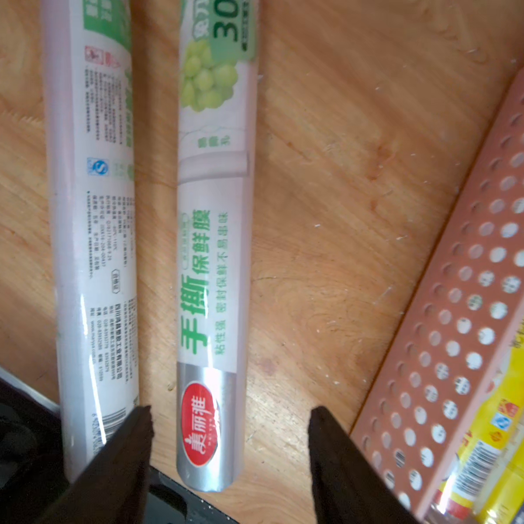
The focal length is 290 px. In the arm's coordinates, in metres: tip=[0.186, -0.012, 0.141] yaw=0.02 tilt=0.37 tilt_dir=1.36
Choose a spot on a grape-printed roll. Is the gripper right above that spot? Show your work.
Grape-printed roll: at (211, 272)
Spot straight below the gripper: (212, 329)
Gap right in the picture ≈ -0.001 m
Gap up in the picture ≈ 0.032 m
Picture right, in the arm's axes = (cos(yaw), sin(yaw)) = (cos(0.02), sin(0.02)) = (1.000, 0.020)
Picture up, in the arm's axes = (-sin(yaw), cos(yaw)) = (-0.020, 1.000)
Move = gap right · picture right + gap up · picture up = -0.001 · (1.000, 0.020) + 0.032 · (-0.020, 1.000) = (-0.002, 0.032) m
Goal = tip + move = (0.186, -0.012) + (-0.002, 0.032) = (0.184, 0.020) m
Length of the move = √((-0.002)² + 0.032²) = 0.032 m
Lined up (within 0.02 m)? 0.032 ≥ 0.02, so no
